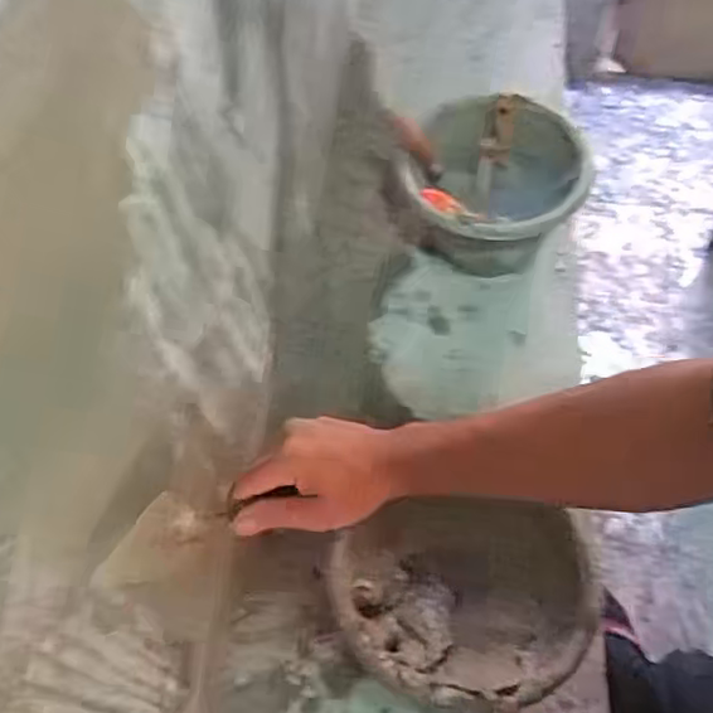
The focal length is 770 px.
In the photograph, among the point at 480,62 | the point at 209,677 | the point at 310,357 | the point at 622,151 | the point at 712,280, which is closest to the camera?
the point at 209,677

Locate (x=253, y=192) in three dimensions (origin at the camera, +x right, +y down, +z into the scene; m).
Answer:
(-0.125, -0.200, 0.933)

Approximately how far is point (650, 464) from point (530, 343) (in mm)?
558

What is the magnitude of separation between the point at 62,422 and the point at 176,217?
23.7 cm

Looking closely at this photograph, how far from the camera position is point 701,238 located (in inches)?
71.86

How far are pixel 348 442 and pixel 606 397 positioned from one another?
0.188 m

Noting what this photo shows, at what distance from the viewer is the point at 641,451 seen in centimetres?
53.0

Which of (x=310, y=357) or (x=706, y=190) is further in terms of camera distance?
(x=706, y=190)

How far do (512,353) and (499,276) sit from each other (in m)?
0.118

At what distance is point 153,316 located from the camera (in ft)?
2.111

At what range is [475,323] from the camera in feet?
3.574

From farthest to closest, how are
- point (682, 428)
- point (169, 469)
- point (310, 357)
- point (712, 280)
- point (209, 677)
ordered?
point (712, 280) → point (310, 357) → point (209, 677) → point (169, 469) → point (682, 428)

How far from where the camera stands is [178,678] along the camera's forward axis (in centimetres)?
72.7

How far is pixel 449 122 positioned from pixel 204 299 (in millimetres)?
501

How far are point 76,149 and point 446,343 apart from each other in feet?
2.186

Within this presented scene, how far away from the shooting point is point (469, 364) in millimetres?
1070

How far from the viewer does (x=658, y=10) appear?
1871mm

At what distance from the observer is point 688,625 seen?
137.5 centimetres

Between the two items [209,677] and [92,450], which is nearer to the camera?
[92,450]

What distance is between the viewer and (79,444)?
21.50 inches

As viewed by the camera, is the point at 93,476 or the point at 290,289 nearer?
the point at 93,476

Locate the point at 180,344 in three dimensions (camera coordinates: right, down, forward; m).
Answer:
(-0.163, -0.011, 0.709)

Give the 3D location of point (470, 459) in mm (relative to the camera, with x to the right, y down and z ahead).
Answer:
(84, 76, 565)
